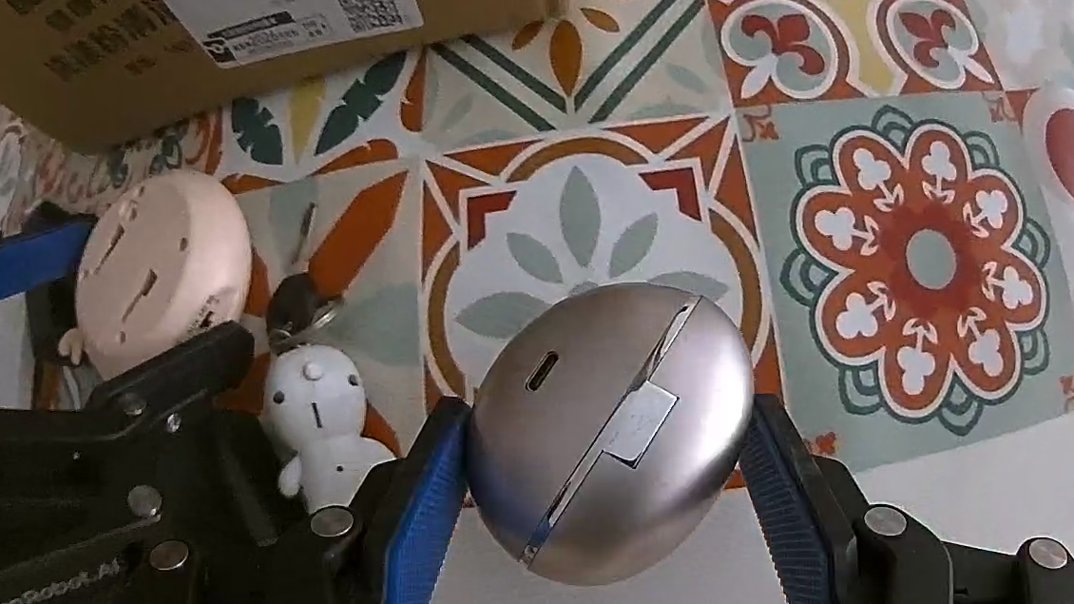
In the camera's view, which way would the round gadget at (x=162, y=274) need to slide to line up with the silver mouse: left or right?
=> right
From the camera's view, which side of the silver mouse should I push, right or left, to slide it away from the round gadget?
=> left
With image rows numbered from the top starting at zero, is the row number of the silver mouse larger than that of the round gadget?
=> yes
